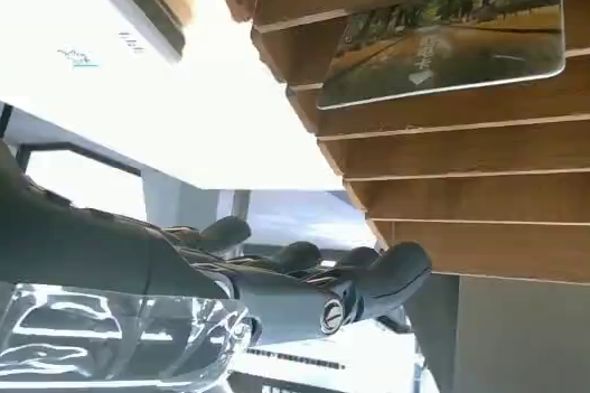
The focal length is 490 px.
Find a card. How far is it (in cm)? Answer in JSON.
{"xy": [442, 36], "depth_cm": 10.7}
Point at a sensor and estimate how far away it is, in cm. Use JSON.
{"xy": [83, 31], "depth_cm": 27.2}
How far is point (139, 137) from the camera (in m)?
0.543
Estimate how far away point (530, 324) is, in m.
0.319
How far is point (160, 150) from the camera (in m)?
0.590
